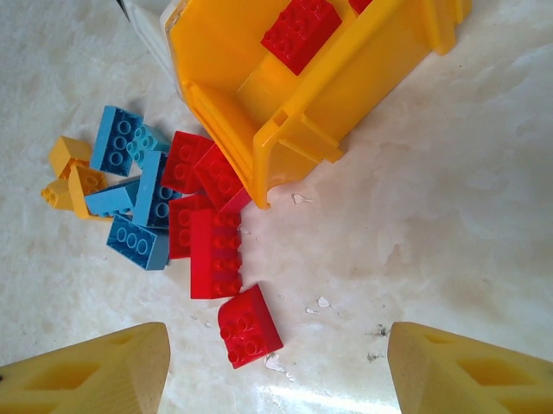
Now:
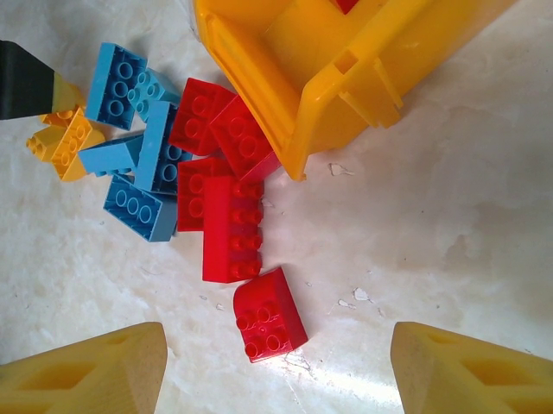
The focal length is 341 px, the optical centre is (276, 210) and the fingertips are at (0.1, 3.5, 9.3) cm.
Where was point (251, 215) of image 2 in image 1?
[230, 241]
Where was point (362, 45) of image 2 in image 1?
[291, 105]
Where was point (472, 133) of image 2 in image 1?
[397, 162]
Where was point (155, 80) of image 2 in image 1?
[149, 134]
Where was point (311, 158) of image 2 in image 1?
[275, 190]
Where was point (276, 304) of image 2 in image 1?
[254, 315]
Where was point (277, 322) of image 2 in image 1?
[254, 330]
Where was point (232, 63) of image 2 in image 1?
[209, 118]
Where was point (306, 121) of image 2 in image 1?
[259, 161]
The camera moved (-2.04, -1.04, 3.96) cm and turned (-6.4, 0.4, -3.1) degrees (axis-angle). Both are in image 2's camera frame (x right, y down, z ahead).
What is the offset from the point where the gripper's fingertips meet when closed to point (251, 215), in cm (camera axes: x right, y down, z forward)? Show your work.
In image 1: (230, 241)
Lens distortion: small
With the camera's turn undone = (230, 241) rotated by (6.4, -0.4, 3.1) degrees = (227, 200)
Shift in x = 227 - 251 = -24 px
Pixels from centre = 227 - 276 = -49 px
Depth = (focal length * move right - pixels from centre * move ahead) / shift = (341 * (-2.04) - (-49) * 3.96) / (-24) = (-695.64 - (-194.04)) / (-24) = -501.6 / (-24) = 20.9 cm
Right of the camera = (x - centre x) * depth / focal length = (251 - 276) * 20.9 / 341 = -1.5 cm
Down from the camera = (y - centre y) * depth / focal length = (215 - 210) * 20.9 / 341 = 0.3 cm
Offset = (right, down, depth) - fingertips = (-1.5, 0.3, 20.9) - (0.1, 3.5, 9.3) = (-1.6, -3.2, 11.6) cm
Would the fingertips close on that exact spot? no
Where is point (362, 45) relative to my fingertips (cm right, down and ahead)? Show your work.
In image 1: (291, 105)
Lens distortion: small
With the camera's turn undone = (291, 105) rotated by (6.4, -0.4, 3.1) degrees = (296, 63)
Shift in x = 296 - 362 = -66 px
Pixels from centre = 296 - 276 = 20 px
Depth = (focal length * move right - pixels from centre * move ahead) / shift = (341 * (-2.04) - 20 * 3.96) / (-66) = (-695.64 - 79.2) / (-66) = -774.84 / (-66) = 11.7 cm
Right of the camera = (x - centre x) * depth / focal length = (362 - 276) * 11.7 / 341 = 3.0 cm
Down from the camera = (y - centre y) * depth / focal length = (45 - 210) * 11.7 / 341 = -5.7 cm
Offset = (right, down, depth) - fingertips = (3.0, -5.7, 11.7) - (0.1, 3.5, 9.3) = (2.9, -9.2, 2.4) cm
Would the fingertips close on that exact spot? no
